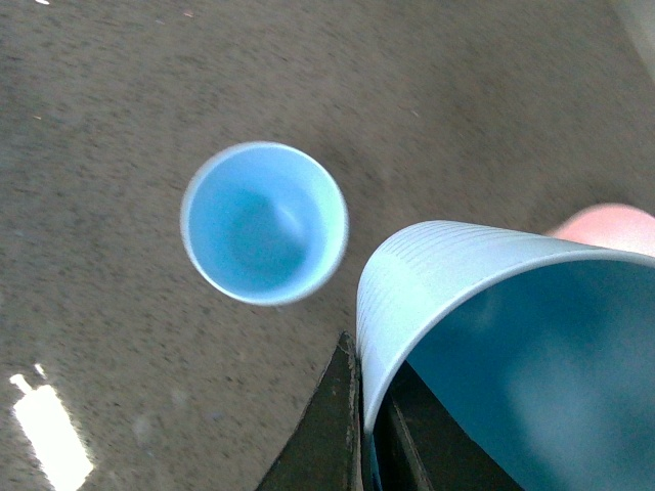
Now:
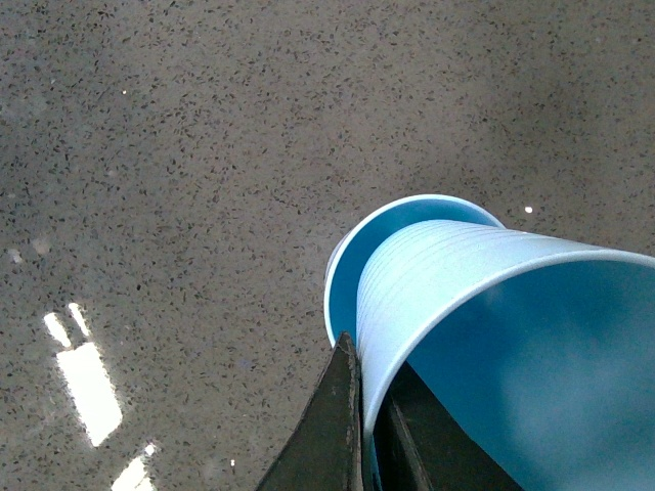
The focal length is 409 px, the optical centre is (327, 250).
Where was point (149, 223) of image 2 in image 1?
[66, 218]
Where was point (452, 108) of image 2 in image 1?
[312, 102]
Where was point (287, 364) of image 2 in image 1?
[198, 325]
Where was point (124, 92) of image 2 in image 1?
[38, 118]
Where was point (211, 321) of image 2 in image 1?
[127, 295]
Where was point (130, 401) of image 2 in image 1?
[60, 374]
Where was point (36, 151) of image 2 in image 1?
out of view
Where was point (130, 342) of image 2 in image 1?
[57, 321]
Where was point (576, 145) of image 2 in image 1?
[420, 120]
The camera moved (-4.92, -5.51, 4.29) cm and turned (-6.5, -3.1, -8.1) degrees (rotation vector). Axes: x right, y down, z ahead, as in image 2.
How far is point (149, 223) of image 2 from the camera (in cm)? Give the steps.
Same point in image 1: (66, 218)
Lens distortion: small
Corrected for the turn = (66, 218) rotated by (6.5, 3.1, 8.1) degrees = (101, 138)
Shift in y = 138 - 223 = -85 px
Pixels from centre = 138 - 250 = -112 px
Depth = (focal length · move down - pixels from centre · move ahead) / shift = (409 · (-5.51) - (-112) · 4.29) / (-85) = (-2253.59 - (-480.48)) / (-85) = -1773.11 / (-85) = 20.9 cm
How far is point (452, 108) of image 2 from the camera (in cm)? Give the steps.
Same point in image 1: (312, 102)
Lens distortion: small
Corrected for the turn = (312, 102) rotated by (6.5, 3.1, 8.1) degrees = (359, 48)
Shift in x = 359 - 452 = -93 px
Pixels from centre = 359 - 327 = 32 px
Depth = (focal length · move right - pixels from centre · move ahead) / shift = (409 · (-4.92) - 32 · 4.29) / (-93) = (-2012.28 - 137.28) / (-93) = -2149.56 / (-93) = 23.1 cm
